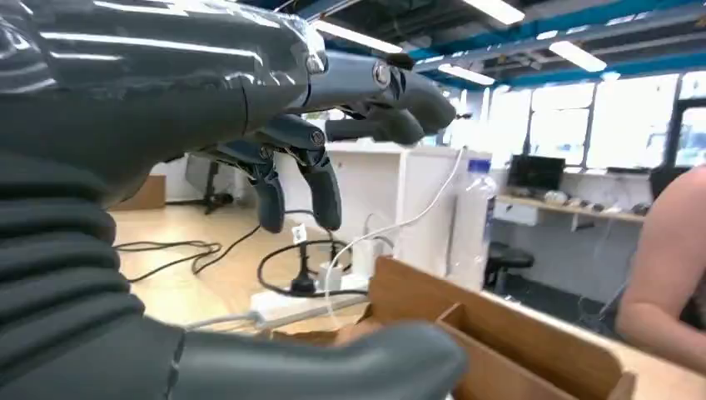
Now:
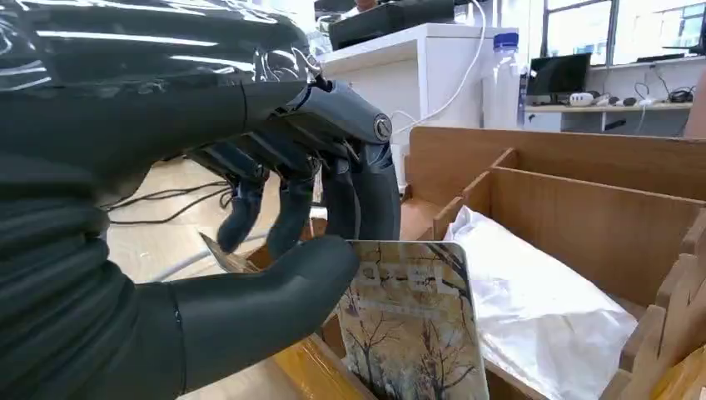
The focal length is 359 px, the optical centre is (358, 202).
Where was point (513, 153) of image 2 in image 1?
[459, 308]
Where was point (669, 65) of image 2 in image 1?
[634, 181]
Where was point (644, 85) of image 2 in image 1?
[612, 194]
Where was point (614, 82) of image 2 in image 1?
[585, 187]
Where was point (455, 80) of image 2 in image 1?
[431, 193]
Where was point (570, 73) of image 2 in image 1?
[548, 172]
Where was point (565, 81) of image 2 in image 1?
[543, 177]
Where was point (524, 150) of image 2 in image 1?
[468, 307]
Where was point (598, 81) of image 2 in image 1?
[571, 183]
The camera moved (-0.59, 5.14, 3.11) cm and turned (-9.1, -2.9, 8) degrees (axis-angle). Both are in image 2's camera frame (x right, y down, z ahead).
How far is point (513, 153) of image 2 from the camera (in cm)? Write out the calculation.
Same point in image 1: (459, 308)
Lens distortion: small
Without the rotation = (459, 308) rotated by (9.1, 2.9, -8) degrees = (485, 234)
Shift in y = 234 - 153 = 81 px
Pixels from centre = 234 - 202 = 32 px
Depth = (focal length * move down - pixels from centre * move ahead) / shift = (359 * 5.14 - 32 * 3.11) / 81 = (1845.26 - 99.52) / 81 = 1745.74 / 81 = 21.6 cm
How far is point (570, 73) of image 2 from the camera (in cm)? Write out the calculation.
Same point in image 1: (548, 172)
Lens distortion: small
Without the rotation = (548, 172) rotated by (9.1, 2.9, -8) degrees = (568, 82)
Shift in y = 82 - 73 = 9 px, too small to triangulate
Estimated depth ≈ 199.2 cm
